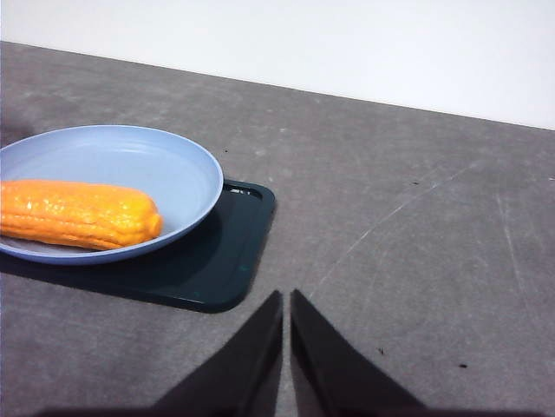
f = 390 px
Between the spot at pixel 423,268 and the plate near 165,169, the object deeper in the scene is the plate near 165,169.
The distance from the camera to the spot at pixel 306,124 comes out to 56.8 cm.
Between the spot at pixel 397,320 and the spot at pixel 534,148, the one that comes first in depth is the spot at pixel 397,320.
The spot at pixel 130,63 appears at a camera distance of 70.8 cm.
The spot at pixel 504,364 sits 25.8 cm from the camera.
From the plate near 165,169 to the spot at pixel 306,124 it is 24.7 cm.
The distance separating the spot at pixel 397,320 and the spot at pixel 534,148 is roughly 47.1 cm.
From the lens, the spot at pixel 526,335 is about 28.1 cm away.
